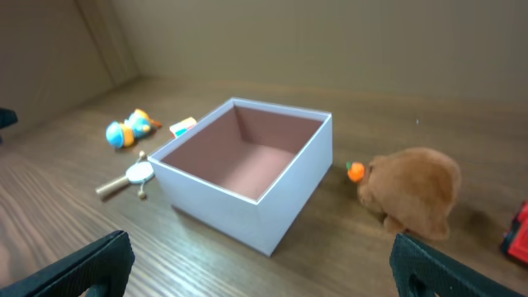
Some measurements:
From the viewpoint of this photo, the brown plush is 279mm away.
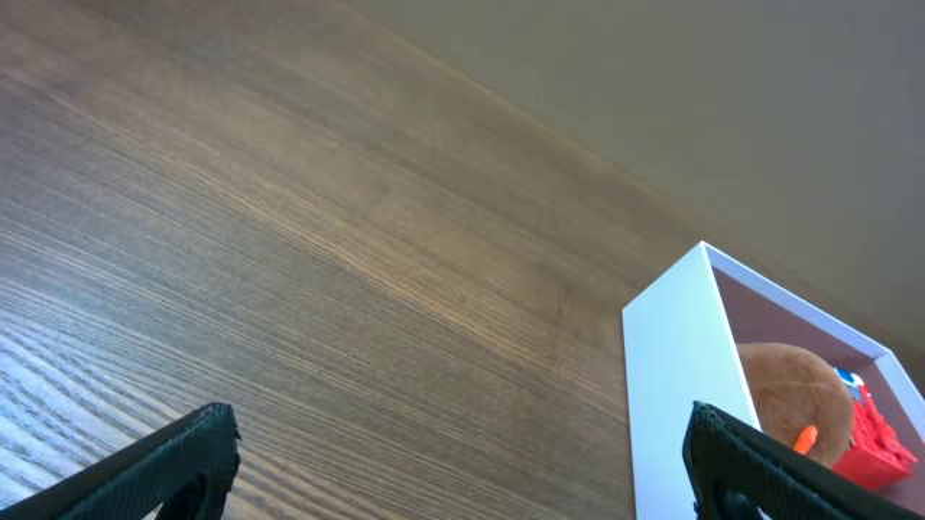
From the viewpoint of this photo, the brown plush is 298mm away.
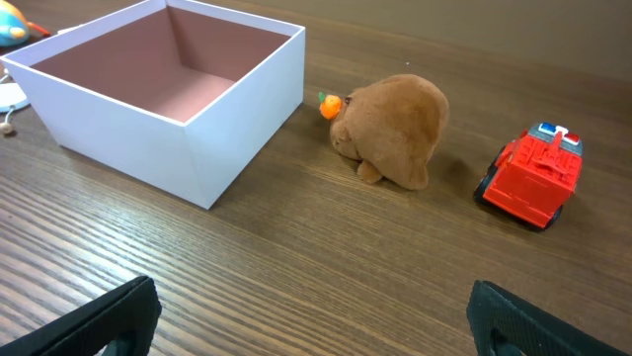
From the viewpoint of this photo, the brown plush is 268mm away.
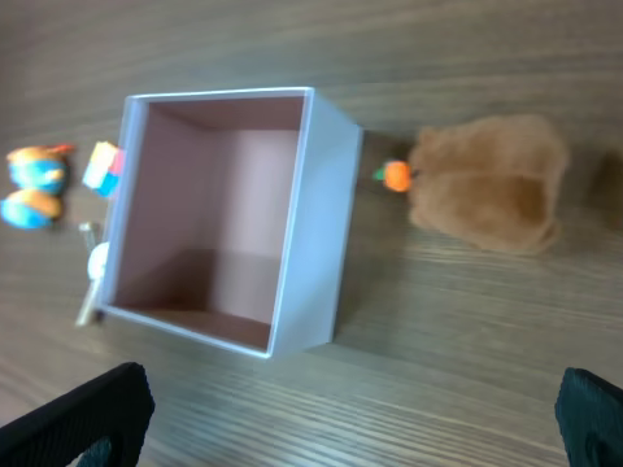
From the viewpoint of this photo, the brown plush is 242mm away.
